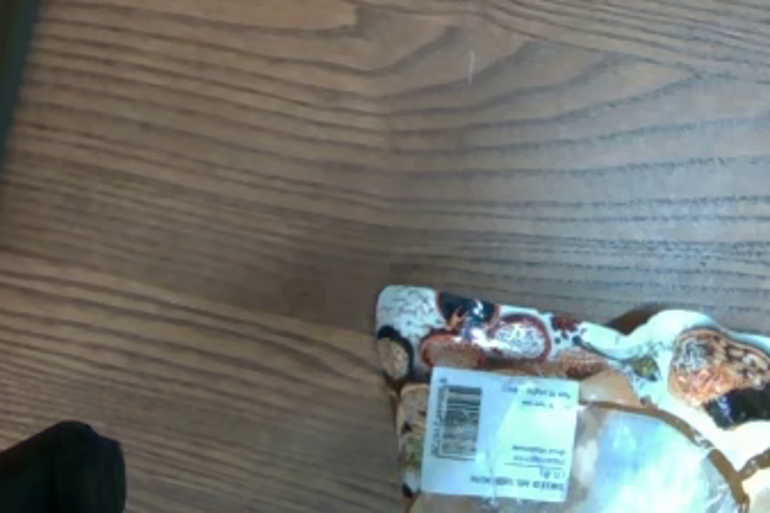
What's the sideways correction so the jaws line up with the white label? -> 0.4 inches to the right
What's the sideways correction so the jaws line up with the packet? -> 1.7 inches to the right
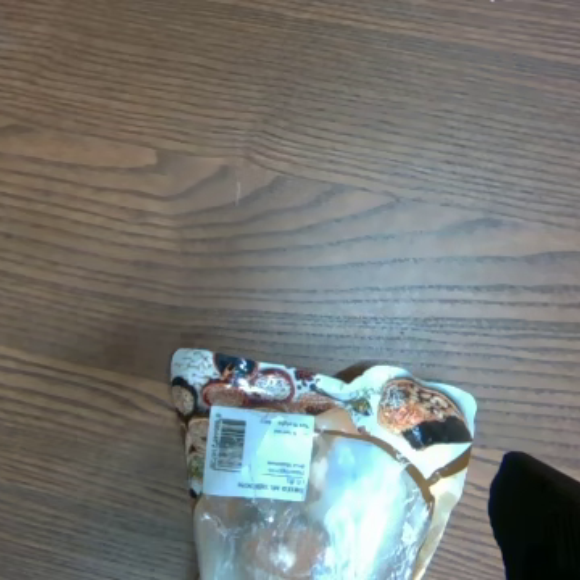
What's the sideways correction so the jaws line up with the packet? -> 1.7 inches to the right
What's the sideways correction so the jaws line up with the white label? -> 0.4 inches to the right
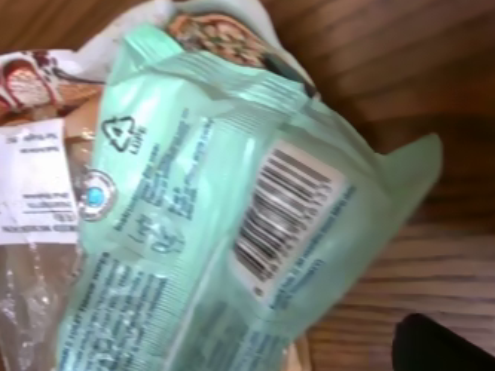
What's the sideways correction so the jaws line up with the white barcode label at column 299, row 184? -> 0.8 inches to the right
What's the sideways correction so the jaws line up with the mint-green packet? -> 0.4 inches to the right
